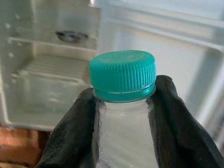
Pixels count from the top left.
1. Which is further off, the teal cap near (122, 75) or the spot at (154, 35)?
The spot at (154, 35).
2. Where along the depth axis is the spot at (142, 91), counting from the camera?
72 mm.
3. How much distance separates the camera from the spot at (212, 30)?
409 mm.
4. Okay, the spot at (209, 107) versus the spot at (165, 85): which one's closer to the camera?
The spot at (165, 85).
5. What's the range from the camera to the spot at (203, 38)?
424 mm.
